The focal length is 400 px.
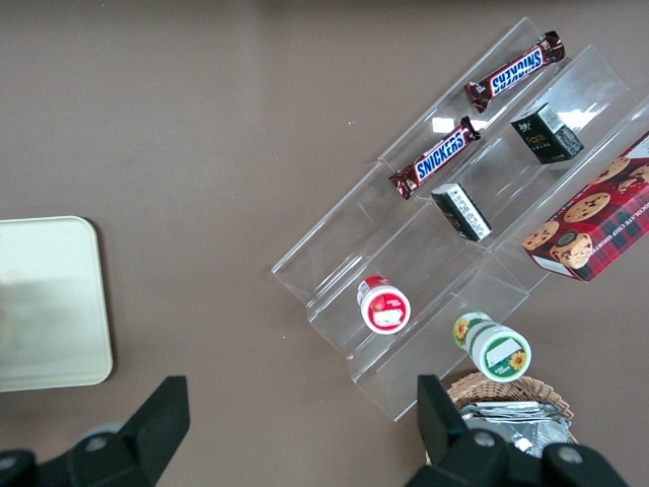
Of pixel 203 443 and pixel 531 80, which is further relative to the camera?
pixel 203 443

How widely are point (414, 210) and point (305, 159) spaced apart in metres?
0.176

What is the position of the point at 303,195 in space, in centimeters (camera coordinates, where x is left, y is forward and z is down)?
(4.0, 59.2, -6.6)

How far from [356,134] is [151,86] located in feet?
0.964

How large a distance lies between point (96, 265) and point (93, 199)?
95 millimetres

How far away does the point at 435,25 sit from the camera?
573 mm

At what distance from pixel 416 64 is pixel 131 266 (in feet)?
1.661

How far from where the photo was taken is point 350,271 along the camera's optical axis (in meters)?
0.595

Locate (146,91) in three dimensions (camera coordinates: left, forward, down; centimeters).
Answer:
(25.7, 56.5, -20.8)

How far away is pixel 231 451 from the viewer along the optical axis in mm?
633

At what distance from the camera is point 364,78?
57.6 cm

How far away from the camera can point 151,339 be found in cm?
60.8

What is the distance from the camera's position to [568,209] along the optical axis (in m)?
0.437

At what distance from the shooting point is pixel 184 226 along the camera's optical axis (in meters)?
0.588

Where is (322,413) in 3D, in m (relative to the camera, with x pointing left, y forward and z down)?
(0.012, 0.631, 0.271)

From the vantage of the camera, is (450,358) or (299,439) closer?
(450,358)

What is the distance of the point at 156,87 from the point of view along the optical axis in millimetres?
564

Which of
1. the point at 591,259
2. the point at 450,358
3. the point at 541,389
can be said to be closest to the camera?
the point at 591,259

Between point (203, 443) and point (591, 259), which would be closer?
point (591, 259)

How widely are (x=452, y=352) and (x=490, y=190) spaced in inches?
9.57

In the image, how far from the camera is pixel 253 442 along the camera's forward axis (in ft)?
2.077

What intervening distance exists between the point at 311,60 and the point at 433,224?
294mm

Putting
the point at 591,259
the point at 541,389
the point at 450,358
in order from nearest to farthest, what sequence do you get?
the point at 591,259 → the point at 450,358 → the point at 541,389
